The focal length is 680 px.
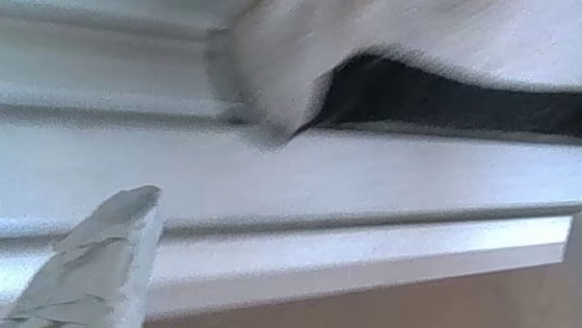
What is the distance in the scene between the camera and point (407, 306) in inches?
17.37

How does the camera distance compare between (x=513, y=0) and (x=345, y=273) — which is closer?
(x=513, y=0)

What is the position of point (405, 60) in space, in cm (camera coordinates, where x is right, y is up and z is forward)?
(3.6, 3.1, 21.7)

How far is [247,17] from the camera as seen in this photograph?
20.3cm

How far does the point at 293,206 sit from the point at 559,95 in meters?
0.125

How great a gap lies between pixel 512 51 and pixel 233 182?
0.129 m

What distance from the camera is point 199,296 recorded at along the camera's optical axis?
0.939ft

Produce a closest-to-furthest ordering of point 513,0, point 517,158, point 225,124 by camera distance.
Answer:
point 513,0 → point 225,124 → point 517,158

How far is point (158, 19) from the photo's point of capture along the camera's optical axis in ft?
0.903

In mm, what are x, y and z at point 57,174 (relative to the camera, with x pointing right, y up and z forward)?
(-88, -5, 259)

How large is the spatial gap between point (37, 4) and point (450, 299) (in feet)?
1.081

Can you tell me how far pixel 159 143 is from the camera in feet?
0.920

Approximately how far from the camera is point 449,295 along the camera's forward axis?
46.4 centimetres

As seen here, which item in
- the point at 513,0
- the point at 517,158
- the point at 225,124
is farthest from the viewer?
the point at 517,158

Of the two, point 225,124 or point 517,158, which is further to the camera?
point 517,158

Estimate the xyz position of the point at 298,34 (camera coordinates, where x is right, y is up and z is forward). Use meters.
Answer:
(0.002, 0.037, 0.204)

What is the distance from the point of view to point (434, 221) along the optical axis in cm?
37.2

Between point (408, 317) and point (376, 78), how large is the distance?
0.852 feet

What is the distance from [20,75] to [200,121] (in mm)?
72

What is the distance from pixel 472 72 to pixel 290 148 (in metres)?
0.111

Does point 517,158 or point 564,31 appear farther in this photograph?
point 517,158

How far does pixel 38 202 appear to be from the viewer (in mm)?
253

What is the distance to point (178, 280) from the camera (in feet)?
0.919
